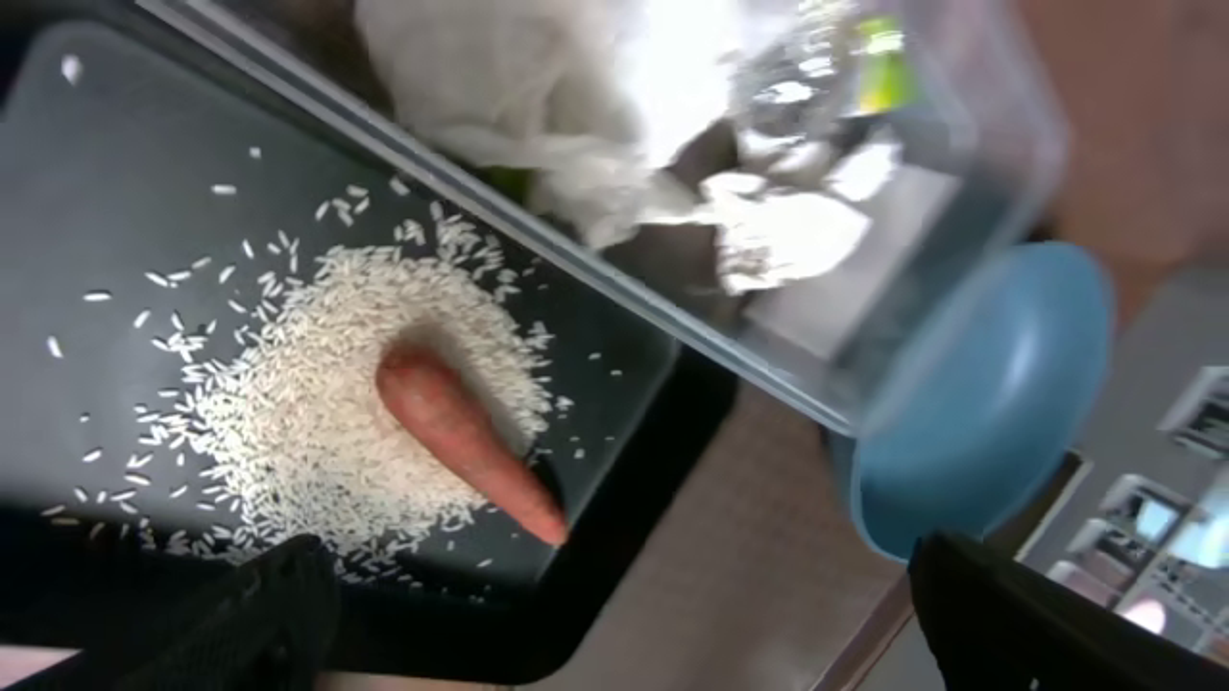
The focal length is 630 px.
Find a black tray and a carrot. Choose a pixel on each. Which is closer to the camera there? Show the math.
Black tray: at (121, 142), depth: about 18.4 cm
Carrot: at (429, 400), depth: about 22.4 cm
Compare the depths: 18.4 < 22.4
Answer: black tray
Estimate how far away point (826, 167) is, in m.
0.252
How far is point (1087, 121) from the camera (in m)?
0.374
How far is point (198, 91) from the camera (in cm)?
18.8
